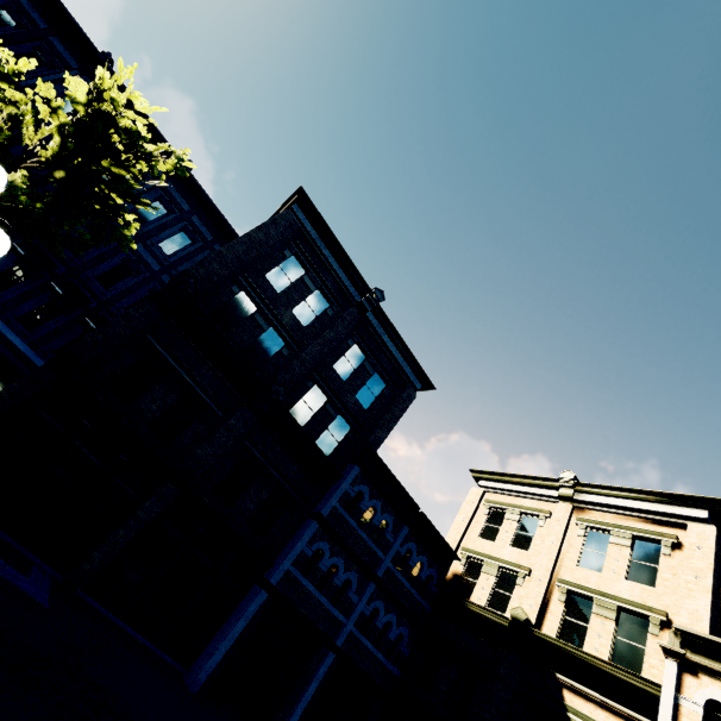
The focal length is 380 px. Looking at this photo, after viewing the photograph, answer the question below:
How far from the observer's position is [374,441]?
58.6 feet

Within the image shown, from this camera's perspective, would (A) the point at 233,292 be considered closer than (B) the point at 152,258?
Yes

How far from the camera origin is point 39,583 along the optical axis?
377 inches

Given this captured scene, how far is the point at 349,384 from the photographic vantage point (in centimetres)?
1774

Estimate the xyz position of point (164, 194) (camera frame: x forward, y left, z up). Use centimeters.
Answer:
(1790, 913, 777)

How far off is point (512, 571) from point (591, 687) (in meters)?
4.92

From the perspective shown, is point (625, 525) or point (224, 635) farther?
point (625, 525)

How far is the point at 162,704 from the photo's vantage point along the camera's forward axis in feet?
31.3

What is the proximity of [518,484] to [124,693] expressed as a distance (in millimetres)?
18372

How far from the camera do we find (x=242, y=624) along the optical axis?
1286cm

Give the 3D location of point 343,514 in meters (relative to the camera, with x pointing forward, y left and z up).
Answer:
(15.77, 0.70, -6.34)

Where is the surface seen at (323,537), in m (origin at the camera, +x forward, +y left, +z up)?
(15.19, 1.48, -6.99)

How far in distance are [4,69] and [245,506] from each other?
13446 mm

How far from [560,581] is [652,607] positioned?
3186 millimetres

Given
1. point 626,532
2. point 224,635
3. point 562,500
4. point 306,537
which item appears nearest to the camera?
point 224,635

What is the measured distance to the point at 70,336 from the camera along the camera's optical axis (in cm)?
1514

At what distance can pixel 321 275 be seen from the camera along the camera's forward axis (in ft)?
56.4

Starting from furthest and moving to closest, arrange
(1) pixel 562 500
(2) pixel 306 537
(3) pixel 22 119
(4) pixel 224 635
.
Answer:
(1) pixel 562 500 → (2) pixel 306 537 → (4) pixel 224 635 → (3) pixel 22 119

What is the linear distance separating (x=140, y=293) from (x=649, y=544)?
77.5 ft

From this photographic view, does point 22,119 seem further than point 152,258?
No

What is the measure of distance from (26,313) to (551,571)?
2335 cm

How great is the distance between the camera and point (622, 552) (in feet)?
50.4

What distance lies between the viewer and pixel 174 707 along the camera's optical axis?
995 centimetres
